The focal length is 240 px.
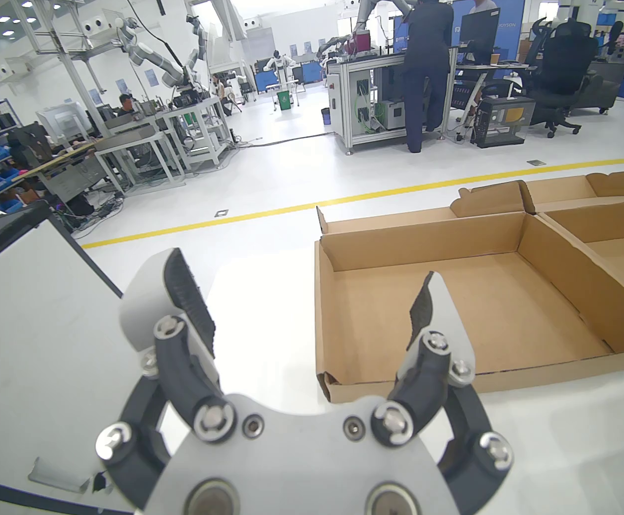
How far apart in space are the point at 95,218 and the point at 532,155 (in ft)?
16.232

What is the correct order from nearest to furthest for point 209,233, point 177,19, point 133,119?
point 209,233
point 133,119
point 177,19

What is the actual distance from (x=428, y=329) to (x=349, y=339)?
0.224 meters

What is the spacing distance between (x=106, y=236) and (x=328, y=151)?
9.101ft

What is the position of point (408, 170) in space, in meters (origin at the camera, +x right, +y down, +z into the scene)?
(0.957, -0.869, 2.389)

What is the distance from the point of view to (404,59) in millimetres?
2378

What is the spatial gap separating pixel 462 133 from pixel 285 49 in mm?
4550

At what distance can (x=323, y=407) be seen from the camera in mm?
245

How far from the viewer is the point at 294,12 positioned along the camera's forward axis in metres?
4.531

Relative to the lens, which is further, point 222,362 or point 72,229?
point 72,229

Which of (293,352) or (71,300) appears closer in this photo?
(293,352)

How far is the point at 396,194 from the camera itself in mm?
2064

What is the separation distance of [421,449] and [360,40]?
3527 mm

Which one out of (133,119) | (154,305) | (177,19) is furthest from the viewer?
(177,19)

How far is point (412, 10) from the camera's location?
2.196 metres

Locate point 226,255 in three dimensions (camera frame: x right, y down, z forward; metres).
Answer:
(-0.649, -0.014, 1.774)

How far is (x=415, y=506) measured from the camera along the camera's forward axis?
1.75 inches

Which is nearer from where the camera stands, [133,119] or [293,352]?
[293,352]

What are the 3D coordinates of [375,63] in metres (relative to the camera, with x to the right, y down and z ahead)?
(0.668, -2.028, 2.438)

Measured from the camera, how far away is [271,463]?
49 millimetres

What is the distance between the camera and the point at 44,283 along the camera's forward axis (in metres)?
0.352

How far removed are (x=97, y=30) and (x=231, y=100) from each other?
125.65 inches

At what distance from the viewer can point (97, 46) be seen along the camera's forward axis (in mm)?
2684
